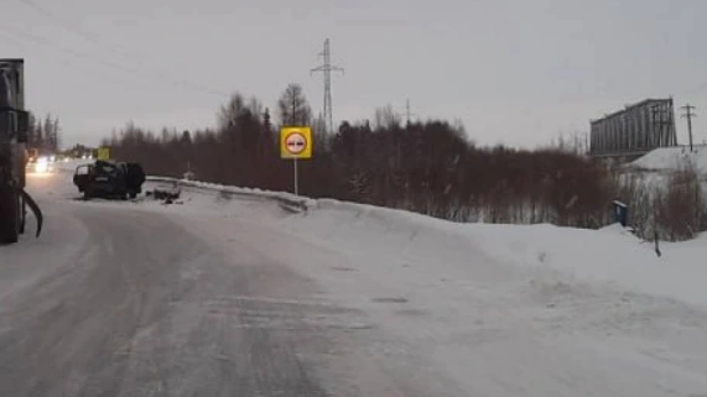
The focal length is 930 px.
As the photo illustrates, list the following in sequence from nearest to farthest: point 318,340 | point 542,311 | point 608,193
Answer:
1. point 318,340
2. point 542,311
3. point 608,193

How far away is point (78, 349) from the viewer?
28.3 feet

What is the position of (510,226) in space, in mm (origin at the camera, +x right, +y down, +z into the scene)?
(2893, 500, 18001)

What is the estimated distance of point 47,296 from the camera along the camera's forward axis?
1228cm

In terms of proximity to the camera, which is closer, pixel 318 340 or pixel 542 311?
pixel 318 340

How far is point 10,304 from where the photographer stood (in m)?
11.5

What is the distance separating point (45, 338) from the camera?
9.20 metres

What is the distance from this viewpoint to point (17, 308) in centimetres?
1119

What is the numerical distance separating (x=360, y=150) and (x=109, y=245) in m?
29.5

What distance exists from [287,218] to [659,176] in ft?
40.9

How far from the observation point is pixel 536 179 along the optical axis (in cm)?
2848

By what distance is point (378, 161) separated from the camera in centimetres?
3998

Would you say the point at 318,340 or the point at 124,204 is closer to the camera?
the point at 318,340

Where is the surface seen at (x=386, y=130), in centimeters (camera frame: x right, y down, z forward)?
(223, -472, 6473)

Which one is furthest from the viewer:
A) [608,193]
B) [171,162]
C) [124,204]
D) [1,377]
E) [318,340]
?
[171,162]

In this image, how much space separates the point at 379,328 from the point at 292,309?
1.55 metres

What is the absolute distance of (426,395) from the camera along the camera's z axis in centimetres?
716

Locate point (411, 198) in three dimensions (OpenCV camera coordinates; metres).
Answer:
(1.75, -0.03, 29.27)

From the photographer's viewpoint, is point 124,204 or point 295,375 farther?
point 124,204

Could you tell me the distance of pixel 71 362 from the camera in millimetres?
8020

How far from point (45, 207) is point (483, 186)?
20561mm

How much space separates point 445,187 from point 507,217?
10.1ft

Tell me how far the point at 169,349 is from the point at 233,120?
5846 cm
